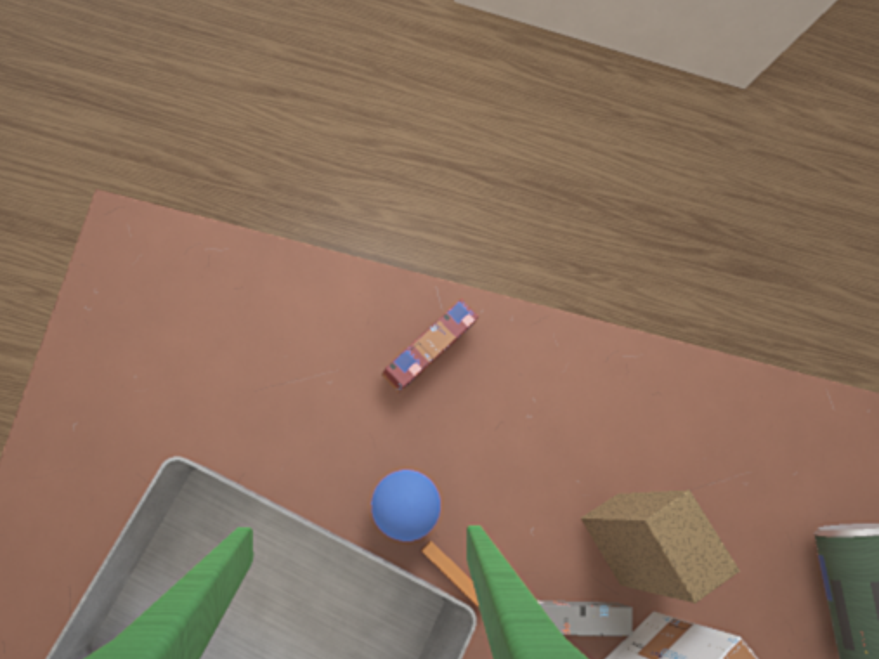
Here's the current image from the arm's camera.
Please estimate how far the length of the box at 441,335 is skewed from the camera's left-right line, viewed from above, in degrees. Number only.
45
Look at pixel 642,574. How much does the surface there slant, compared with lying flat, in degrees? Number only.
90
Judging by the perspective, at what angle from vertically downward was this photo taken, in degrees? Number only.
20
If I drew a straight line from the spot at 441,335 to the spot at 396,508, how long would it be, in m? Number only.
0.155
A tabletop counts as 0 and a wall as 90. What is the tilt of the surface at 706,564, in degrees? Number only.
0
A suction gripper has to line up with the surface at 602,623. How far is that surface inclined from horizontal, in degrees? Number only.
0
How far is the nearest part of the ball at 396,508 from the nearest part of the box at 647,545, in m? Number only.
0.133
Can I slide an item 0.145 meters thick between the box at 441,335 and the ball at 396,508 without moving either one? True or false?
False
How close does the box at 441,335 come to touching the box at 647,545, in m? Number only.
0.192
